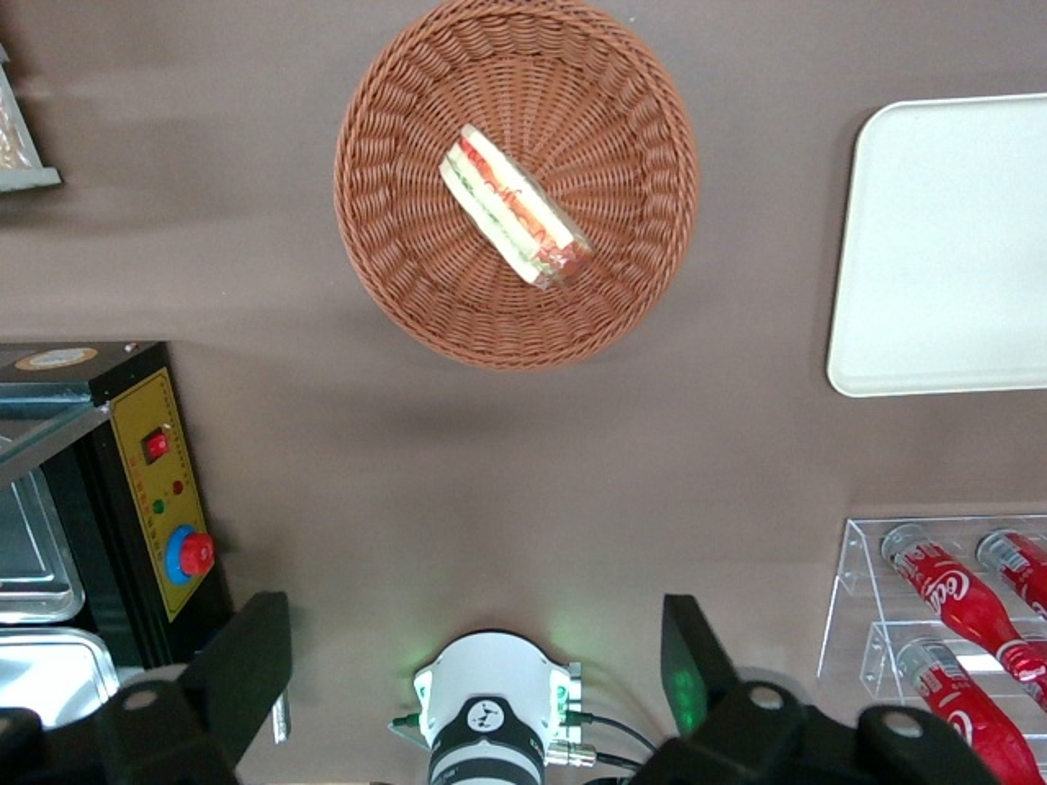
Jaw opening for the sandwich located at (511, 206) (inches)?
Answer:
Around 2in across.
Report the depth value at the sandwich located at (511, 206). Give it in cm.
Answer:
Looks like 47cm.
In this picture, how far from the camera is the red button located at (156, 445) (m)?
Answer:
0.59m from the camera.
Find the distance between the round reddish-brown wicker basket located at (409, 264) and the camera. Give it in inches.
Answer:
22in.
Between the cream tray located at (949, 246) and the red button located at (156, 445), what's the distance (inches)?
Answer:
Looks like 30in.
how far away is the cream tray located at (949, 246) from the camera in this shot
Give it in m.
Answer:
About 0.57m.
